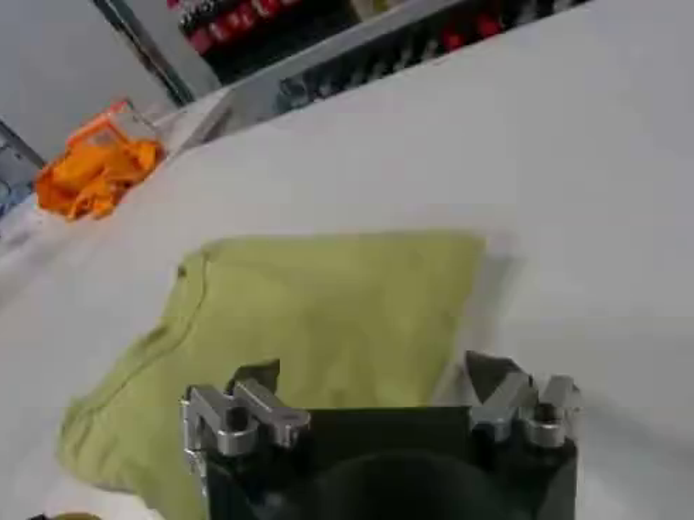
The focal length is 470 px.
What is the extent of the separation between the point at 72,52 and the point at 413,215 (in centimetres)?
229.5

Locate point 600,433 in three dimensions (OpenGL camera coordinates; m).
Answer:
(0.099, -0.068, -0.177)

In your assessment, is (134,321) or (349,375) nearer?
(349,375)

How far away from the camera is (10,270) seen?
80.5cm

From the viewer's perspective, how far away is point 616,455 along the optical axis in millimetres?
169

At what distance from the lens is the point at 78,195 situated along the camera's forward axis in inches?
33.45

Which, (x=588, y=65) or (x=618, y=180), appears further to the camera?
(x=588, y=65)

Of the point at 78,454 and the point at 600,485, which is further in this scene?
the point at 78,454

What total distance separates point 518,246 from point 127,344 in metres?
0.338

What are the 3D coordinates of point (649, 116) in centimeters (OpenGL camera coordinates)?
(18.7, 8.9, -28.2)

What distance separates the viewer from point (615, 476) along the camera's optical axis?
16.4 cm

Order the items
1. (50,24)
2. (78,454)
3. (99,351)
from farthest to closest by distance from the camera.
(50,24) → (99,351) → (78,454)

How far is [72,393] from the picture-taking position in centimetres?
40.9

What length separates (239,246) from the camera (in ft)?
1.360

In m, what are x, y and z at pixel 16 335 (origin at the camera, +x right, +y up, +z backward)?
(-0.401, -0.092, -0.576)

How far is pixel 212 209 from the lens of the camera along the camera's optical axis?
0.533 metres

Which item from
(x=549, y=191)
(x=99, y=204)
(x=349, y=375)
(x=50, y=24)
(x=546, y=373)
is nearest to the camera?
(x=546, y=373)

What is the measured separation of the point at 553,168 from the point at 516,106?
92 mm

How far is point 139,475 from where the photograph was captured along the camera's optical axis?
28.4 cm

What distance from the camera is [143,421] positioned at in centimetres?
31.4

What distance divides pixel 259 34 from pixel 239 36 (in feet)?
0.163

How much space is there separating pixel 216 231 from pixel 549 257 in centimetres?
34.1

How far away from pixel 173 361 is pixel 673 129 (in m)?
0.360
